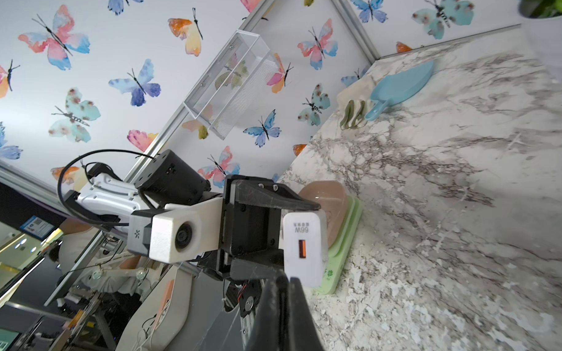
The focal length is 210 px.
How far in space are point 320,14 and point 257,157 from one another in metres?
0.506

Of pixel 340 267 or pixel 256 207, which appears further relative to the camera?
pixel 340 267

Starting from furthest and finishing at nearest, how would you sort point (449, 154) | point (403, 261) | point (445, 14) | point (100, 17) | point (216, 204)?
point (100, 17)
point (445, 14)
point (449, 154)
point (403, 261)
point (216, 204)

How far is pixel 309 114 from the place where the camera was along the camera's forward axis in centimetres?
80.0

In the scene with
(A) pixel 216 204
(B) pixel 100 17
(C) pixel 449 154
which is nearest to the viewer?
(A) pixel 216 204

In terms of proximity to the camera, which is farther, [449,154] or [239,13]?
[239,13]

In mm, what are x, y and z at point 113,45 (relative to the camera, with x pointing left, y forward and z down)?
(483, 583, -349)

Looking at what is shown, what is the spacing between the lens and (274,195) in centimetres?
18.1

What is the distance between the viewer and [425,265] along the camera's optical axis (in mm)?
286

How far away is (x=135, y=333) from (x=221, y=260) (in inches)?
37.51

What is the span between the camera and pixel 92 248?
802 mm

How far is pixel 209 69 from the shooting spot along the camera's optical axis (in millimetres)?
603

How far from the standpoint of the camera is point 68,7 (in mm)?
533

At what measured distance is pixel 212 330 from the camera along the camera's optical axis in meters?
0.544

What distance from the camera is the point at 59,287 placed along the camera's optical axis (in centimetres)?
73.0

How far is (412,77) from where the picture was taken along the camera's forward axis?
520 mm

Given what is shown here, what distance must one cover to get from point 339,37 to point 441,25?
305mm

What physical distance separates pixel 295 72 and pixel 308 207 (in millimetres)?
682

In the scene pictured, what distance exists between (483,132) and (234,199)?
1.300 ft

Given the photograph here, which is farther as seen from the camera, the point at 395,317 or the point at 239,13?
the point at 239,13

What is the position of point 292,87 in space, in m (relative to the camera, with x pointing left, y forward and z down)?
(-0.043, 0.755, -0.299)

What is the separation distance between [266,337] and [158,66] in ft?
2.506

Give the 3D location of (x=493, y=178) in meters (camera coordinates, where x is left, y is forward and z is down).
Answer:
(-0.288, 0.286, 0.004)
